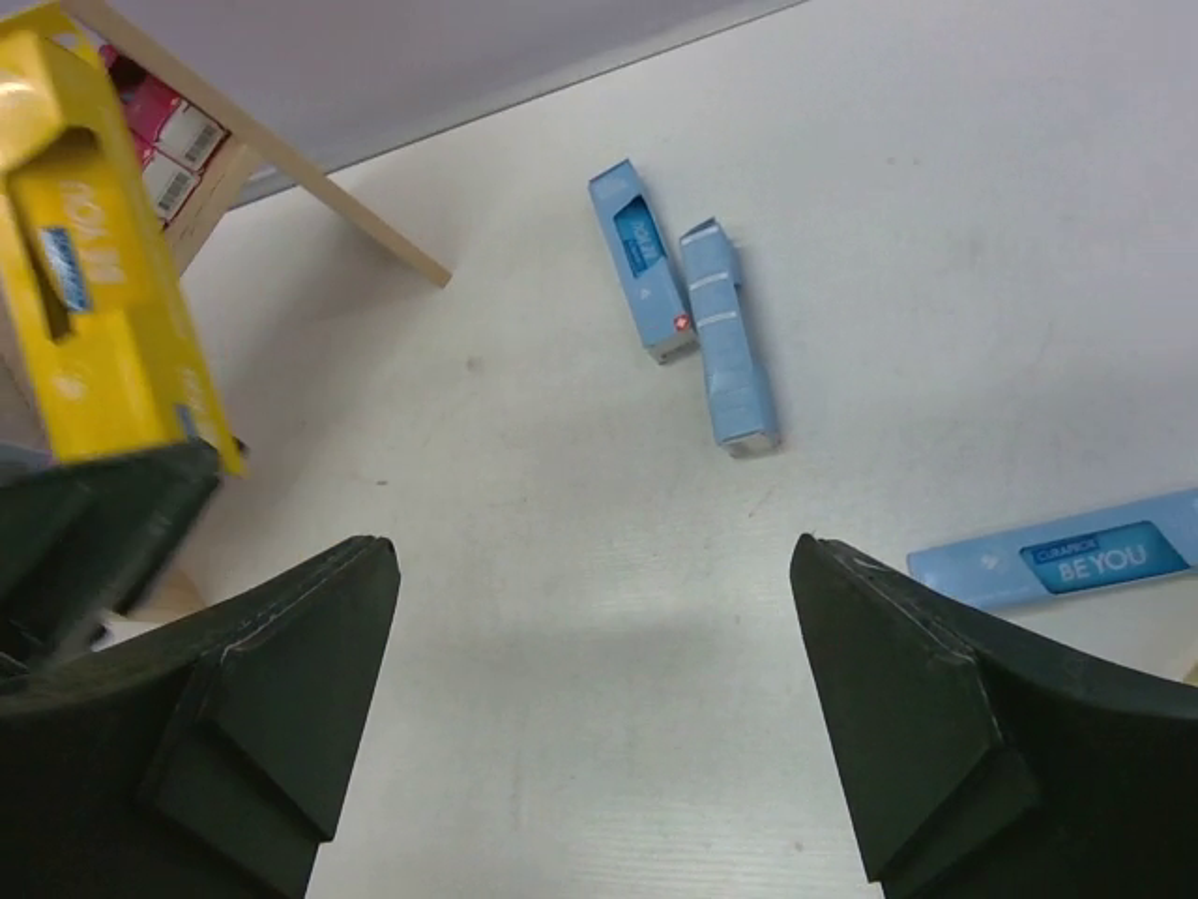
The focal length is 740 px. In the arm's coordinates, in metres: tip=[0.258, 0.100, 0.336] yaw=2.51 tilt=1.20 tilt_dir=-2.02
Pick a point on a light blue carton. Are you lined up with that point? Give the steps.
Light blue carton: pixel (1120, 544)
Where the gripper would land if it went straight down: (826, 626)
Offset right in the picture ≈ 0.152 m
Offset up in the picture ≈ 0.036 m
Picture right, in the arm's axes = (cos(yaw), sin(yaw)) = (cos(2.51), sin(2.51)) = (-0.807, 0.590)
Picture up, in the arm's axes = (-sin(yaw), cos(yaw)) = (-0.590, -0.807)
Move = offset right · picture right + offset up · picture up = 0.152 · (-0.807, 0.590) + 0.036 · (-0.590, -0.807) = (-0.144, 0.061) m
Target = tip + move = (0.258, 0.100) + (-0.144, 0.061) = (0.114, 0.161) m
Length of the move = √((-0.144)² + 0.061²) = 0.156 m
Lined up (within 0.02 m)? 0.156 ≥ 0.02, so no
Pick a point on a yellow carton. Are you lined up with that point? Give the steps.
Yellow carton: pixel (115, 360)
Where the gripper would land if it went straight down: (826, 626)
Offset right in the picture ≈ -0.165 m
Offset up in the picture ≈ 0.069 m
Picture right, in the arm's axes = (cos(yaw), sin(yaw)) = (cos(2.51), sin(2.51)) = (-0.807, 0.590)
Picture up, in the arm's axes = (-sin(yaw), cos(yaw)) = (-0.590, -0.807)
Move = offset right · picture right + offset up · picture up = -0.165 · (-0.807, 0.590) + 0.069 · (-0.590, -0.807) = (0.092, -0.153) m
Target = tip + move = (0.258, 0.100) + (0.092, -0.153) = (0.350, -0.053) m
Length of the move = √(0.092² + (-0.153)²) = 0.179 m
Lined up (within 0.02 m)? 0.179 ≥ 0.02, so no
